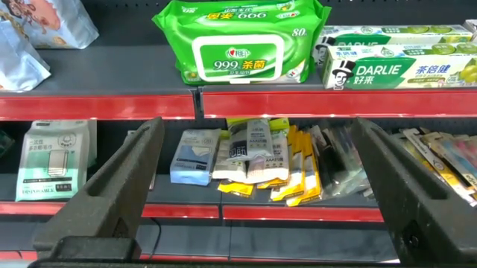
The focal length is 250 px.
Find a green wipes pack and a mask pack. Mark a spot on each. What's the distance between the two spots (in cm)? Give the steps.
Green wipes pack: pixel (240, 41), depth ≈ 30.9 cm
Mask pack: pixel (51, 161), depth ≈ 76.0 cm
Offset across the image ≈ 58.9 cm
Depth offset = 76.0 - 30.9 = 45.1 cm
Total distance = √(offset across the image² + depth offset²) = √(58.9² + 45.1²) = 74.2 cm
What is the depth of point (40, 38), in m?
0.466
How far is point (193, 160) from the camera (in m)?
0.752
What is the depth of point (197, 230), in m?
1.019
